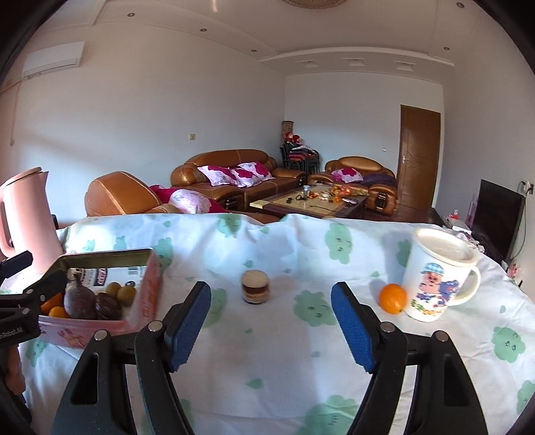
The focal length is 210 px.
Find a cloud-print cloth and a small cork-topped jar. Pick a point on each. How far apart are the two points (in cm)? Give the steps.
Cloud-print cloth: at (301, 338), depth ≈ 19.0 cm
Small cork-topped jar: at (256, 287), depth ≈ 22.9 cm
Difference in the image plane ≈ 6.7 cm
Depth difference = 22.9 - 19.0 = 3.9 cm
Distance = sqrt(difference in the image plane^2 + depth difference^2) = sqrt(6.7^2 + 3.9^2) = 7.8 cm
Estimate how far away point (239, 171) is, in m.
2.710
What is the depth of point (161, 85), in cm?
189.9
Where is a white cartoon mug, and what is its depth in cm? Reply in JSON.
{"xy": [435, 278], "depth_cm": 16.7}
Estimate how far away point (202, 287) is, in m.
0.102
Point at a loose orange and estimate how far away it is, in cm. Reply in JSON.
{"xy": [393, 298], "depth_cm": 20.6}
